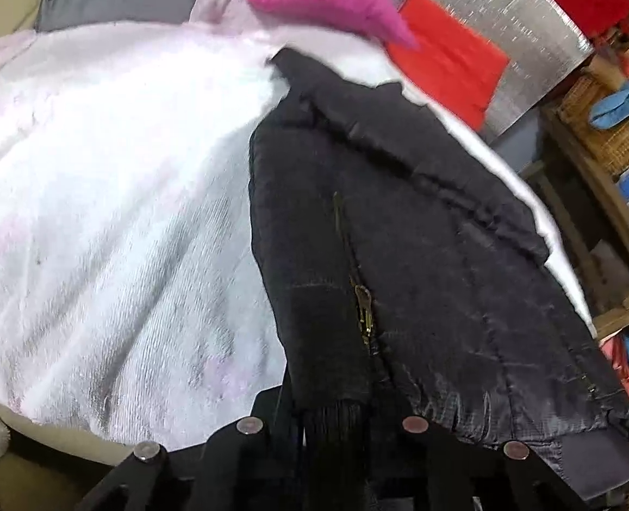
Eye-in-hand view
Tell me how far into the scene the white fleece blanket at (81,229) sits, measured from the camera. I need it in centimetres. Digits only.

17.9

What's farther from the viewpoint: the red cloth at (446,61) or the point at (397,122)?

red cloth at (446,61)

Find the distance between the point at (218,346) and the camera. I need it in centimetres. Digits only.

18.9

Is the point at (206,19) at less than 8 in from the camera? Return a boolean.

false

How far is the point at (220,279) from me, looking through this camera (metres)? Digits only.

0.211

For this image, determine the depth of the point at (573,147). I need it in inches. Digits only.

31.1

